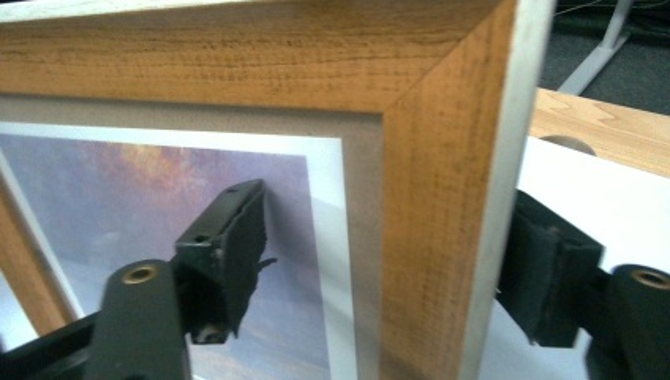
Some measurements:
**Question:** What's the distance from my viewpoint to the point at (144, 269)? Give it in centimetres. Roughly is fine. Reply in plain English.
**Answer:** Measured from the camera, the point at (144, 269) is 7 cm away.

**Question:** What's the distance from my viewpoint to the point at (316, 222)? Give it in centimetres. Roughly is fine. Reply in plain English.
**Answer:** Measured from the camera, the point at (316, 222) is 9 cm away.

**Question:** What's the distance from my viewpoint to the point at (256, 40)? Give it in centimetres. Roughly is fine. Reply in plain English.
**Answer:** Measured from the camera, the point at (256, 40) is 7 cm away.

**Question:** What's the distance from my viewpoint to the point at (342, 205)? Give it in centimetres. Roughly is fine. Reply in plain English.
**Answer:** Measured from the camera, the point at (342, 205) is 8 cm away.

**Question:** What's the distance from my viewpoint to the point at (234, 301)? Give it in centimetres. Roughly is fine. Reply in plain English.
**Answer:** Measured from the camera, the point at (234, 301) is 7 cm away.

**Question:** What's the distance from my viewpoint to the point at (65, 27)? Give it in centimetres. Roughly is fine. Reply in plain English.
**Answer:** Measured from the camera, the point at (65, 27) is 8 cm away.

